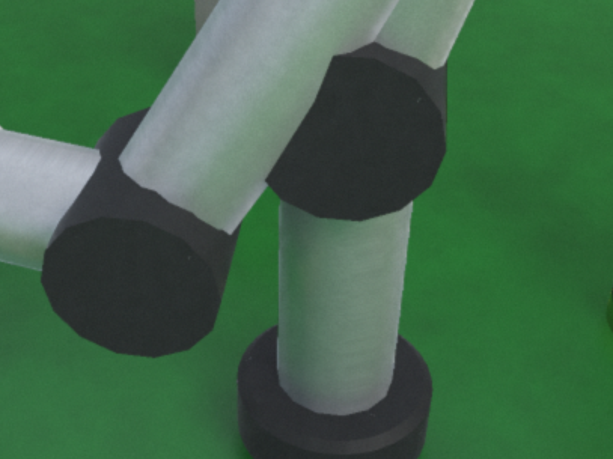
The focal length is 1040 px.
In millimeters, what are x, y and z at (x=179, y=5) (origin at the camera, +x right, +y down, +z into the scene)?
(-103, -183, 841)

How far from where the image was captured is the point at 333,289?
1.343ft

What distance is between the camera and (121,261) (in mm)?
360

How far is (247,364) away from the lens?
0.474 m

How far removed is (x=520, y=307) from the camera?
22.22 inches

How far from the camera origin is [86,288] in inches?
14.55

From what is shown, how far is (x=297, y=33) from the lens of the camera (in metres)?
0.328

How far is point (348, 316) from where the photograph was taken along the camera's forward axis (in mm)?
417

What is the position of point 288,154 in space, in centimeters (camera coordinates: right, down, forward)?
(-0.6, -2.6, 35.9)

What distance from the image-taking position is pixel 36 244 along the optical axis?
1.245 feet

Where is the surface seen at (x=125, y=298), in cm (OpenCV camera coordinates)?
(-6.5, 2.5, 37.1)

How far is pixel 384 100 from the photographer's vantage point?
1.124 feet
